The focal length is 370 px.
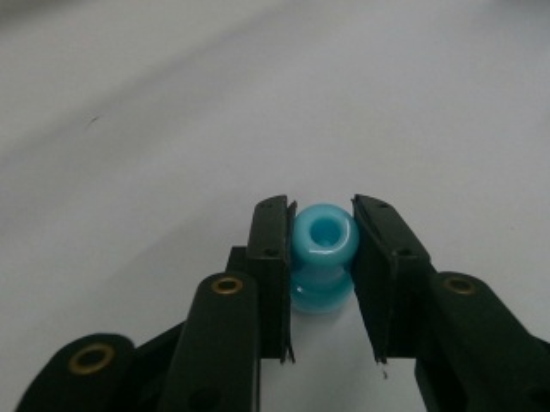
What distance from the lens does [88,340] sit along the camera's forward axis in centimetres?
6.1

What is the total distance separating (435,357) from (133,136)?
0.130 metres

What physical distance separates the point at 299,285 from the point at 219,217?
5.2 cm

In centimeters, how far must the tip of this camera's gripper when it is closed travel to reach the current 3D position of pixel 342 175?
4.5

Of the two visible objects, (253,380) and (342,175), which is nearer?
(253,380)

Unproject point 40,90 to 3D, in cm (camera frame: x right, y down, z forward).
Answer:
(-9.7, -4.8, 15.3)

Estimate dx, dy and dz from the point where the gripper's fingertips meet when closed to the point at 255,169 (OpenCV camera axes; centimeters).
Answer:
(-2.0, -2.1, 3.4)

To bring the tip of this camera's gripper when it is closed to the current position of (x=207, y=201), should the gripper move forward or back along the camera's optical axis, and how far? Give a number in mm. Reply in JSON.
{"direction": "forward", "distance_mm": 25}

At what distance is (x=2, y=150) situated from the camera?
13.8 centimetres

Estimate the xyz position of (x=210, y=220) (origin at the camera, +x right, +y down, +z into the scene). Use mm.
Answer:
(-23, 5, 134)

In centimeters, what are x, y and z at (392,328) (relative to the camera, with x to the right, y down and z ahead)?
(2.3, 2.4, 7.2)

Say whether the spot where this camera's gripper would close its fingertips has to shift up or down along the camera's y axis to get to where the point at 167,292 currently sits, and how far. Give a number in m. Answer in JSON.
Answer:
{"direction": "down", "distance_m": 0.021}

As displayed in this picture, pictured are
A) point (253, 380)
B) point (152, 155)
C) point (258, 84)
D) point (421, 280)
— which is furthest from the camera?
point (258, 84)

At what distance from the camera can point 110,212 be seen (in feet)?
0.429

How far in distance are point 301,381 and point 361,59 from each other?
0.152m

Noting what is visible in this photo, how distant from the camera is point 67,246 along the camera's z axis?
4.85 inches

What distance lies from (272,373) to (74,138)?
113mm

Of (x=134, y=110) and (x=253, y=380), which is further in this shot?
(x=134, y=110)

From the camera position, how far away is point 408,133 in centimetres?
16.6

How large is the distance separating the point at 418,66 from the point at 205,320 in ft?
0.587

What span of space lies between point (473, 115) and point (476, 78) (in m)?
0.029

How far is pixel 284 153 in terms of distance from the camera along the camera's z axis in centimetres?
15.2

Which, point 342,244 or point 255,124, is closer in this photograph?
point 342,244

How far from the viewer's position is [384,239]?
77 millimetres

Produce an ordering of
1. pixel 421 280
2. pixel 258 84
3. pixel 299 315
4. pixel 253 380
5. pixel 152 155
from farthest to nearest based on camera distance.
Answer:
pixel 258 84
pixel 152 155
pixel 299 315
pixel 421 280
pixel 253 380

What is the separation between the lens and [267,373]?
111mm

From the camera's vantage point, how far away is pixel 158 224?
0.131m
